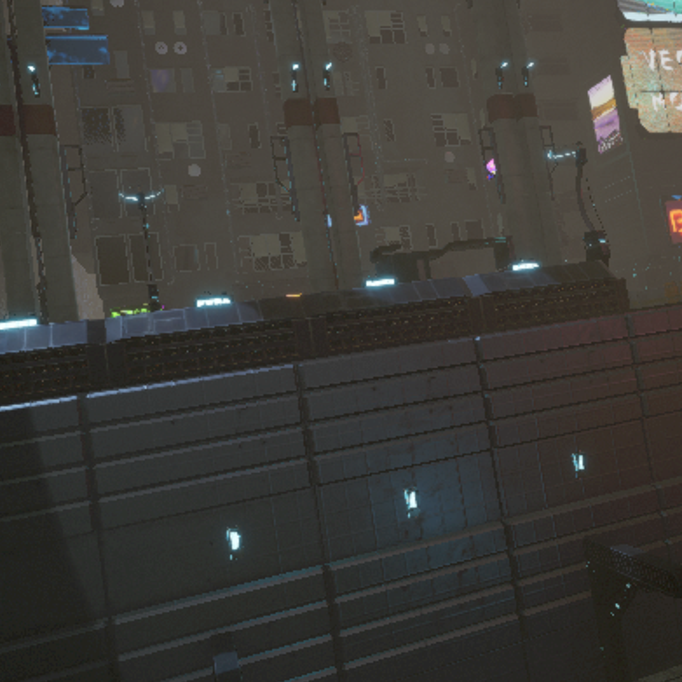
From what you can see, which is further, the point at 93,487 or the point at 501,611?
the point at 501,611

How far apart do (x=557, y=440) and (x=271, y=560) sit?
1017cm

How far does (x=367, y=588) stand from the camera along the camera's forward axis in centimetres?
1694

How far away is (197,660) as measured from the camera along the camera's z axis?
15.2 m

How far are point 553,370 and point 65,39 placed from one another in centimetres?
2168

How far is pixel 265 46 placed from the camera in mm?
28600

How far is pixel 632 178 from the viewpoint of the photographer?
111 feet

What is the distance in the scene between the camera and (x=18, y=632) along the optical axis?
14.2 meters

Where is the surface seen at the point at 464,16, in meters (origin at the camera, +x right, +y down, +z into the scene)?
(6.93, -18.37, 31.29)

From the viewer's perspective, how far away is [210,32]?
91.7ft

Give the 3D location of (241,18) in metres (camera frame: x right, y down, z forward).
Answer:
(-5.24, -16.89, 28.44)

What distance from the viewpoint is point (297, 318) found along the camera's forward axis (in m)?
17.4

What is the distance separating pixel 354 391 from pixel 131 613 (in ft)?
28.3

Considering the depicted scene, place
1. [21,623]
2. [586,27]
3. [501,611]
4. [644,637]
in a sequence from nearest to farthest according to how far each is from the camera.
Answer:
[21,623]
[501,611]
[644,637]
[586,27]

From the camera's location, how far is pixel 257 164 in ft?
92.0

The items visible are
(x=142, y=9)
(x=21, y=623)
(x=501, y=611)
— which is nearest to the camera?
(x=21, y=623)

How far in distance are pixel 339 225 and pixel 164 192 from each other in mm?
10125

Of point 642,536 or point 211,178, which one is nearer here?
point 642,536

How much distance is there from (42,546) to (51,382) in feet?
14.1

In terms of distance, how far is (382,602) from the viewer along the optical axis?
16.8m

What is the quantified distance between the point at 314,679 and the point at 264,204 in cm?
2064

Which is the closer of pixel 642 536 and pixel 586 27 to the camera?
pixel 642 536

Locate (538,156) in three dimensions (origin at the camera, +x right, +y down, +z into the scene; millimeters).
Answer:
(8603, -8169, 24694)
